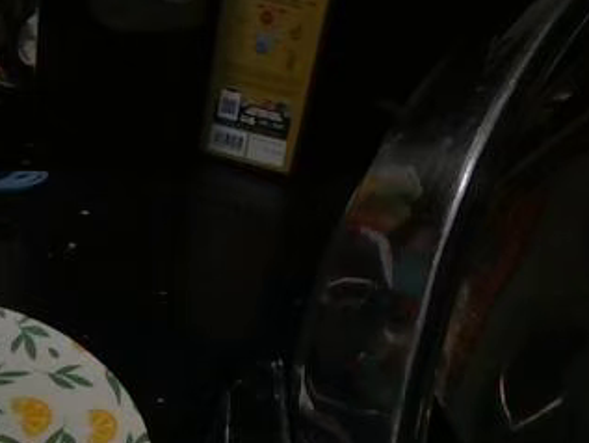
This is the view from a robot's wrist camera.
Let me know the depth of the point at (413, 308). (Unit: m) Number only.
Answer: 0.07
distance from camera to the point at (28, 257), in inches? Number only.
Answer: 15
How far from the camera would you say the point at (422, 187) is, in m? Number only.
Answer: 0.07
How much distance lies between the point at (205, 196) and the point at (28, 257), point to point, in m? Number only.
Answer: 0.13
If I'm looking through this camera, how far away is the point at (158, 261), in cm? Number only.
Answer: 39
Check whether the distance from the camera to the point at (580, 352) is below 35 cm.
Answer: Yes.
